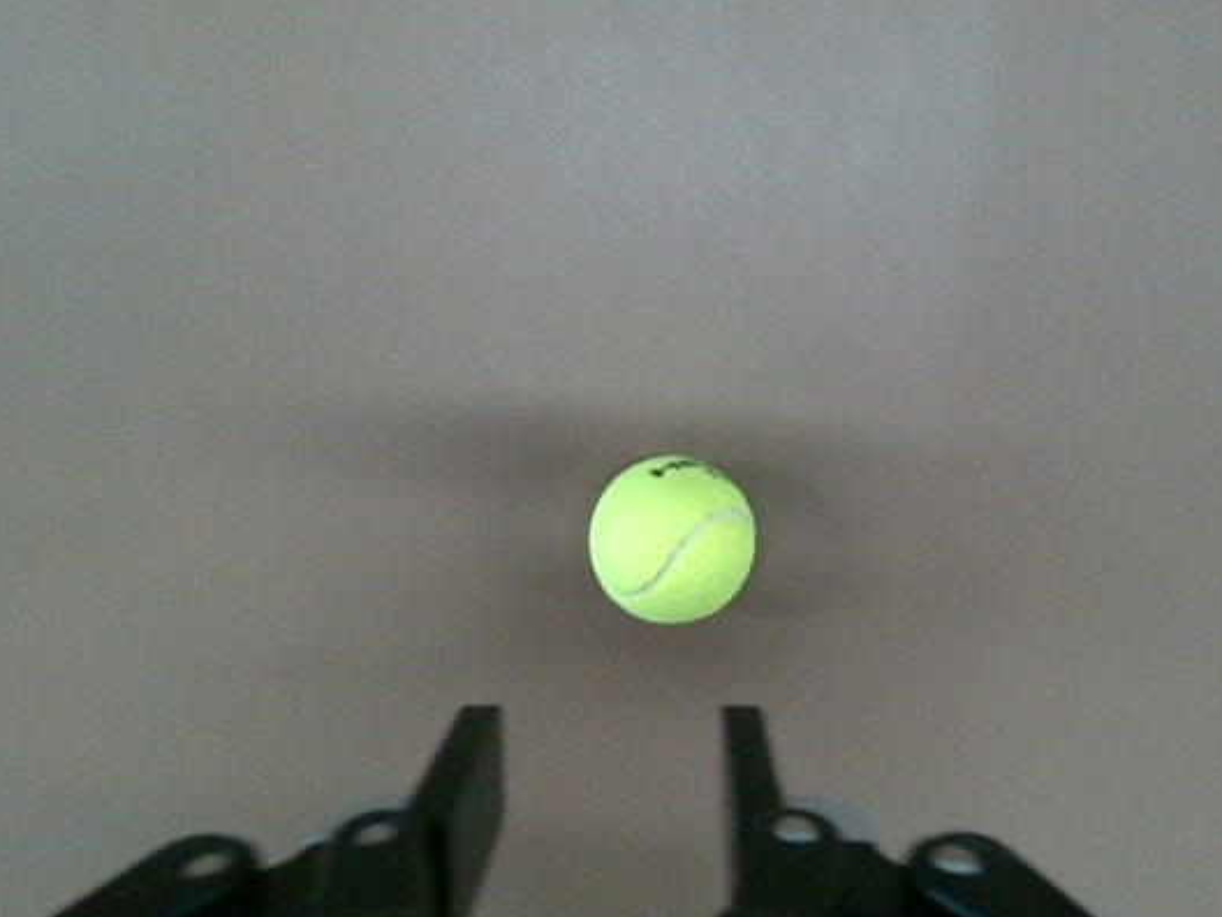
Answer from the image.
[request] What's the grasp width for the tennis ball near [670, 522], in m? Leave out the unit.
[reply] 0.064
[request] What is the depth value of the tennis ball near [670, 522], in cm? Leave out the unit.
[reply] 34.5
